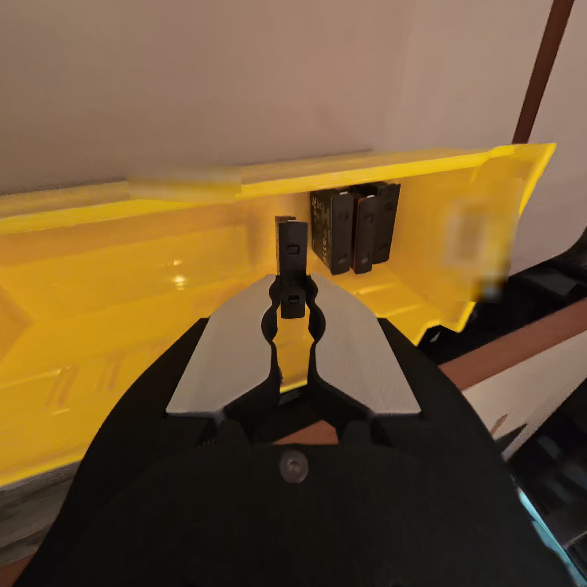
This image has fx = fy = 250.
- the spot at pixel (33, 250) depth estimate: 14.8cm
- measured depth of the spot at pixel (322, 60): 14.4cm
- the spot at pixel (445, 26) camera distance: 15.4cm
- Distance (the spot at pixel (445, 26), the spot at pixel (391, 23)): 3.9cm
